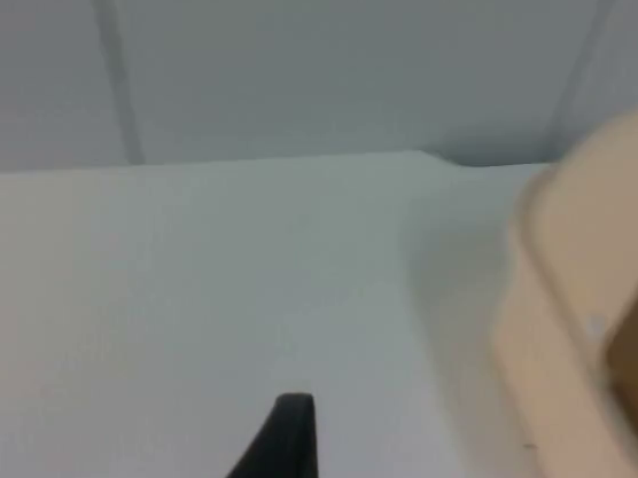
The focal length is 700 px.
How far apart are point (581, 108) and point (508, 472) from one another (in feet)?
1.193

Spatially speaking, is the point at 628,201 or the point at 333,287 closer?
the point at 628,201

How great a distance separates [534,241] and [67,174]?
0.432m

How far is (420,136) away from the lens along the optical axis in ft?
2.211

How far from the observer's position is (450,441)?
485 mm

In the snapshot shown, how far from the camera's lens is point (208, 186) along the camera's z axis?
0.651 m

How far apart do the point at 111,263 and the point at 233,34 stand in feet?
0.693

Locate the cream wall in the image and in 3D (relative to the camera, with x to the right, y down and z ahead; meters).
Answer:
(559,337), at (0.135, 0.055, 0.393)

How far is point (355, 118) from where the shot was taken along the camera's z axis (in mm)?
648

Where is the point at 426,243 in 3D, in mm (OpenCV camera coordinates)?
(93, 4, 608)

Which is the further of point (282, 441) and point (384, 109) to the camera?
point (384, 109)

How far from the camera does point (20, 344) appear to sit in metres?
0.532

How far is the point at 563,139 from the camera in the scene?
0.696m

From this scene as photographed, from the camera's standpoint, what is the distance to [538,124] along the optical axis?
67.8 cm

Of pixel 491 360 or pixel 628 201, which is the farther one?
pixel 491 360

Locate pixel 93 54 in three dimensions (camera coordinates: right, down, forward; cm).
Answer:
(-18.0, -14.8, 57.3)

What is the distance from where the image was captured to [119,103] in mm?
611

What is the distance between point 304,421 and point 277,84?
20.95 inches
